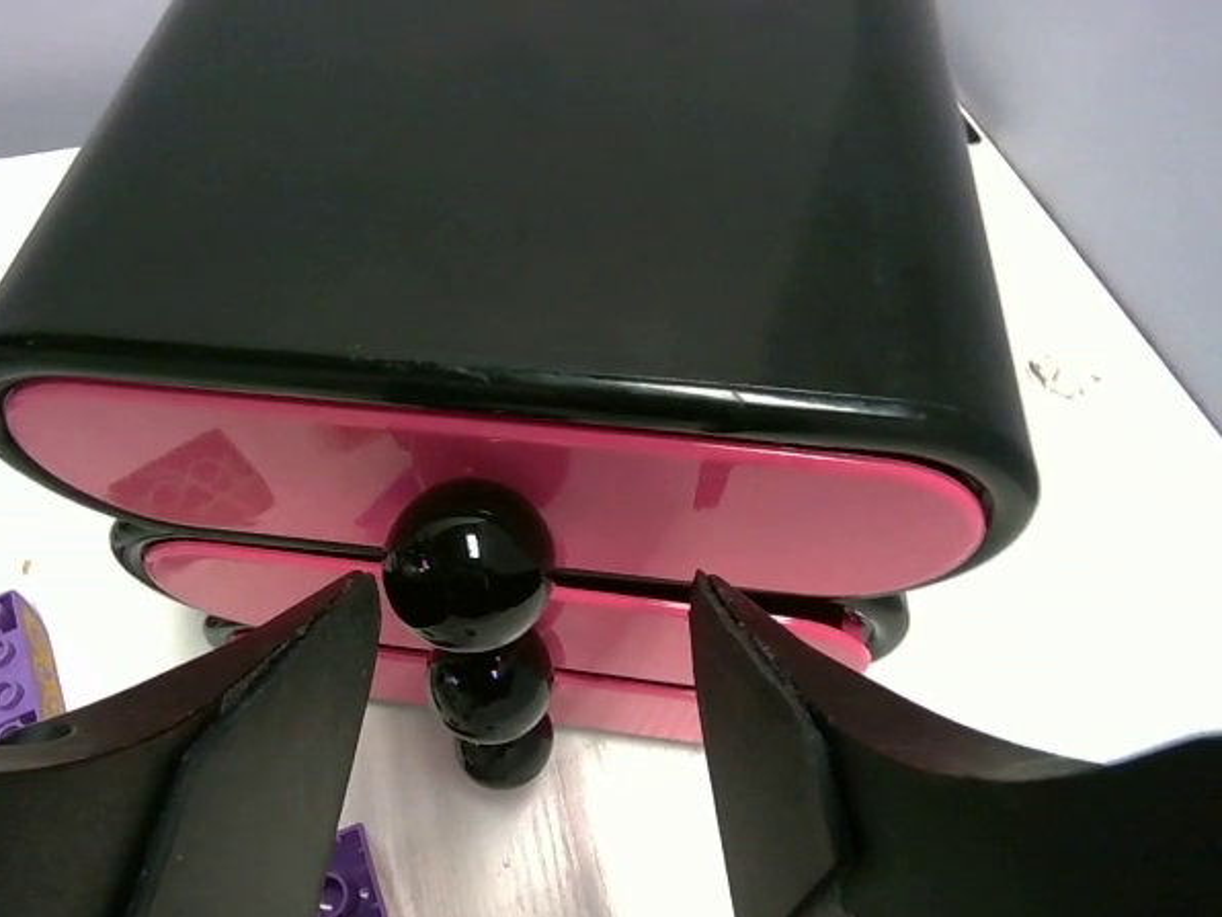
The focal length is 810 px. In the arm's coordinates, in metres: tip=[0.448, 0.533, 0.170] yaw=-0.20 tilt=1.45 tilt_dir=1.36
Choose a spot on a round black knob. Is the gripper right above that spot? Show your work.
Round black knob: pixel (468, 563)
Where the gripper would land: (532, 593)
Gap right in the image ≈ -0.010 m
Gap up in the image ≈ -0.004 m
Image right, in the arm's axes = (cos(yaw), sin(yaw)) = (cos(-0.20), sin(-0.20)) = (0.980, -0.199)
Image up, in the arm's axes = (-sin(yaw), cos(yaw)) = (0.199, 0.980)
Move = gap right · image right + gap up · image up = -0.010 · (0.980, -0.199) + (-0.004) · (0.199, 0.980) = (-0.011, -0.002) m
Target = tip + move = (0.448, 0.533) + (-0.011, -0.002) = (0.437, 0.531) m
Length of the move = √((-0.011)² + (-0.002)²) = 0.011 m
Lined up (within 0.02 m)? 0.011 < 0.02, so yes
